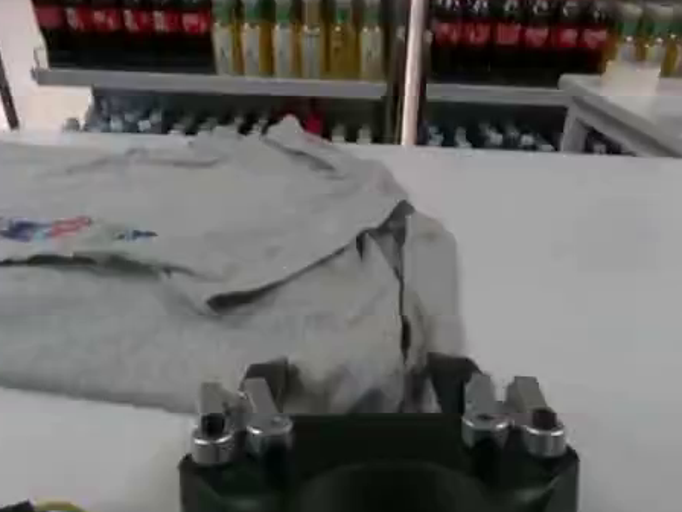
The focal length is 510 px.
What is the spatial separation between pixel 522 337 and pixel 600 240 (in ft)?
0.52

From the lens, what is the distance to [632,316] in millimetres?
299

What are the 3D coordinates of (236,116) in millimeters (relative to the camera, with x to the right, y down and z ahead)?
(-301, -401, 1464)

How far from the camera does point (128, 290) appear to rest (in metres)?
0.31

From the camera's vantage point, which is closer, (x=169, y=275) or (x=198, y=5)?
(x=169, y=275)

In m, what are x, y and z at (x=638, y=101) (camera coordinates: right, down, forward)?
(0.529, -0.274, 0.885)

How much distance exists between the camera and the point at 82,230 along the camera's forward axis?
1.208 feet

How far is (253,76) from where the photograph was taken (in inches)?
49.83

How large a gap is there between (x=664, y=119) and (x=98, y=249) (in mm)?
817

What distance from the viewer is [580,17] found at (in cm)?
119.0

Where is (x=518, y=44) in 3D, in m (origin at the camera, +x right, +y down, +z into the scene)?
(0.430, -0.511, 1.218)

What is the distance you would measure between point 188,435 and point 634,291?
284 mm

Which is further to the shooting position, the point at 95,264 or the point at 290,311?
the point at 95,264

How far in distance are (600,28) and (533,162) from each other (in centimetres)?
88.0

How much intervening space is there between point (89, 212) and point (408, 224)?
0.832 ft

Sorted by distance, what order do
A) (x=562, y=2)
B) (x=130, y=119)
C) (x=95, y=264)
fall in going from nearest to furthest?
(x=95, y=264) < (x=562, y=2) < (x=130, y=119)

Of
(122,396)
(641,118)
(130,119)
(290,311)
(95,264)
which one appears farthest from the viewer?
(130,119)

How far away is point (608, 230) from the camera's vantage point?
402 millimetres

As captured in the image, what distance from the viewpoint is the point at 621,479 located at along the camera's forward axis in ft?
0.65

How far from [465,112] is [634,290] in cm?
122.9

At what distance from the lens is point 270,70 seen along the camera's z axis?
1.27 metres

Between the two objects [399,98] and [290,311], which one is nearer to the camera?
[290,311]

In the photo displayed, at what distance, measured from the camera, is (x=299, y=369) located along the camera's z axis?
9.65 inches
